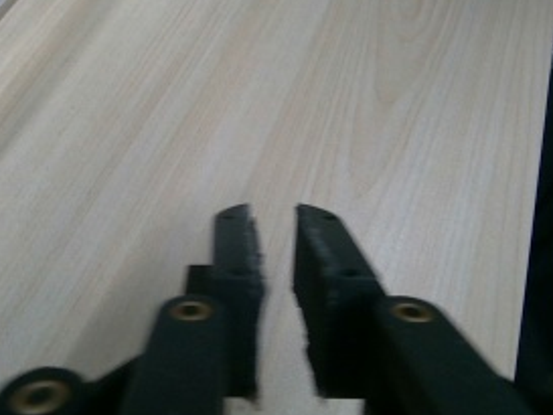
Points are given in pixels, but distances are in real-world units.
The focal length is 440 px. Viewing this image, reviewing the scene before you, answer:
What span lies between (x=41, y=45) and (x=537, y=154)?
0.201 metres

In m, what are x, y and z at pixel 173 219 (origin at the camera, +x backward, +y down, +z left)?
(-0.141, 0.004, 0.034)

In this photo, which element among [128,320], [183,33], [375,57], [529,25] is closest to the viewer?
[128,320]

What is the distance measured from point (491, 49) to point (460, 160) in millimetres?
67

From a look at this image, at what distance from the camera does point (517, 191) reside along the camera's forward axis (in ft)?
0.599

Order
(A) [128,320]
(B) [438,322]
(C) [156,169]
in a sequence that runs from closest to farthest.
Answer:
(B) [438,322] < (A) [128,320] < (C) [156,169]

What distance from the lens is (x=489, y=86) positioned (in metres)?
0.202

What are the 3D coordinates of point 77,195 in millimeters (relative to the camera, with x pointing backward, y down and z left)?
(-136, -4, 64)

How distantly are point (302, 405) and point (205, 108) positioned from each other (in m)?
0.106

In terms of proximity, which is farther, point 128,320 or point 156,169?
point 156,169

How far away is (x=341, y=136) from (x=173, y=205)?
70 millimetres

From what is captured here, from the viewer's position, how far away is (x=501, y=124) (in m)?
0.194

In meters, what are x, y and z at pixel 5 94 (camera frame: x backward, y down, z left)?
(-0.142, -0.039, 0.093)

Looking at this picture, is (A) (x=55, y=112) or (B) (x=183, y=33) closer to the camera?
(A) (x=55, y=112)

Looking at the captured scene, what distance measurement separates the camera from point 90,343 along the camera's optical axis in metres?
0.121

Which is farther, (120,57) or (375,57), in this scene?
(375,57)

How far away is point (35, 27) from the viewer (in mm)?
155

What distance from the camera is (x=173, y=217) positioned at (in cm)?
14.2

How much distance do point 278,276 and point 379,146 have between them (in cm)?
6.7

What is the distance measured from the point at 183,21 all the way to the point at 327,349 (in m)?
0.146

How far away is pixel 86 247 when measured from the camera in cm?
13.1

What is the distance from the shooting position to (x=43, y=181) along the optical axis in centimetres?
13.5

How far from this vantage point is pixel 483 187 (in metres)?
0.179
